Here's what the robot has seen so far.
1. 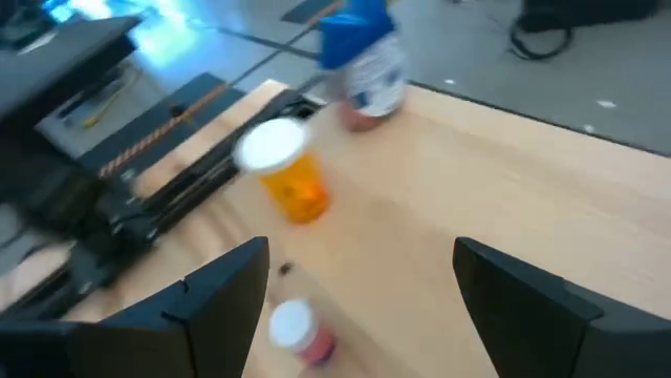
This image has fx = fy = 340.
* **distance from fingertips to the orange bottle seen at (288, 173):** 5 inches
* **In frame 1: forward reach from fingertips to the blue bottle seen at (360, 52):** 7 inches
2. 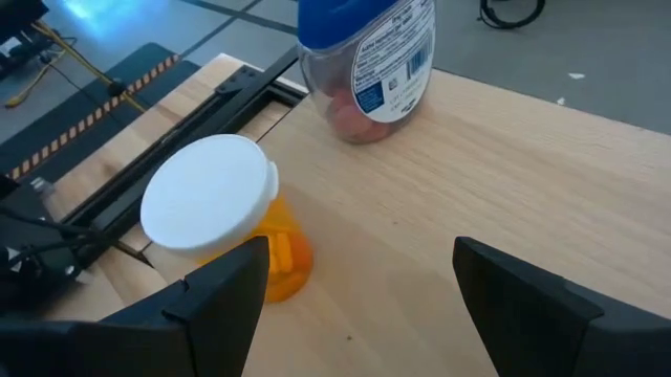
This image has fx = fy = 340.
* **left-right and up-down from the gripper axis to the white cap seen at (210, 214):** 2 inches left / 0 inches up
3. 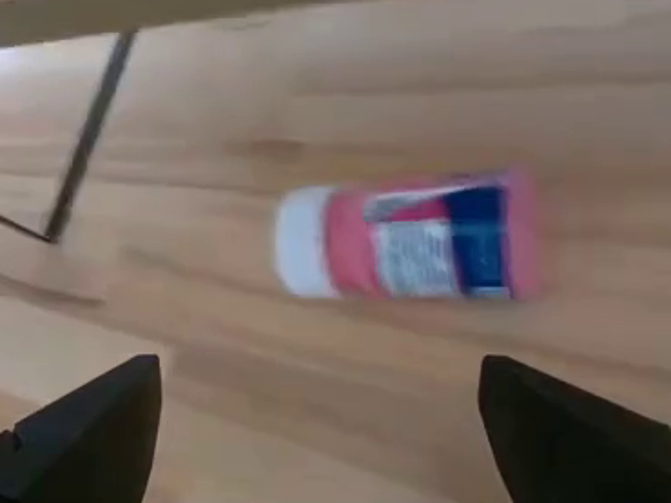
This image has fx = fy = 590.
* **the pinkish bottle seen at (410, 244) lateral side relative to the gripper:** right
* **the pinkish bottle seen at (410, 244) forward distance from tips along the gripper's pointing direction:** 3 inches
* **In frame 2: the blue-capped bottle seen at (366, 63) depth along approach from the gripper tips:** 3 inches
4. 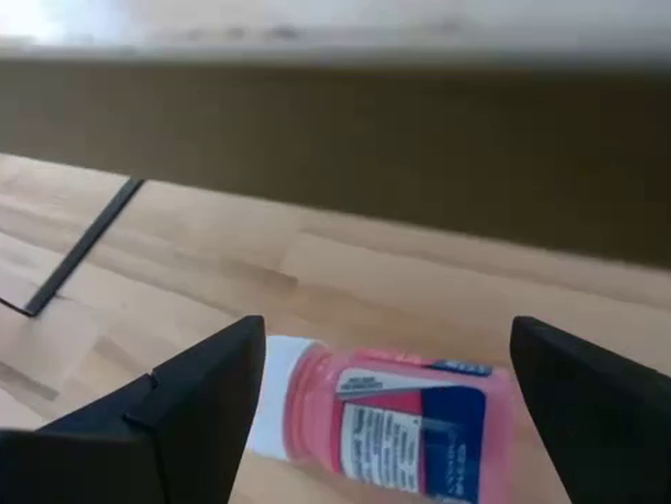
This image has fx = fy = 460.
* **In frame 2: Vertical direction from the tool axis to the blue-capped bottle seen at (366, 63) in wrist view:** up
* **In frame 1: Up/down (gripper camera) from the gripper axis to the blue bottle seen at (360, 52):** up
